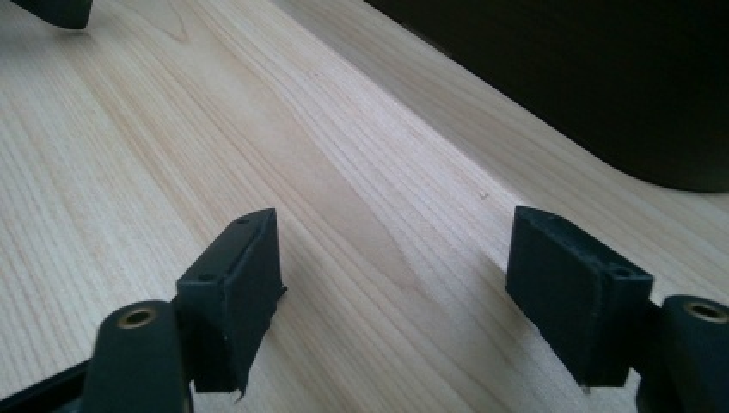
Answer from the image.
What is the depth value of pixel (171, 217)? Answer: 118 mm
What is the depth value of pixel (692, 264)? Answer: 110 mm
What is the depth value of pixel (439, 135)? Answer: 135 mm
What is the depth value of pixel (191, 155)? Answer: 131 mm
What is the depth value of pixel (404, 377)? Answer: 95 mm
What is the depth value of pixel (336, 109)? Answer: 142 mm
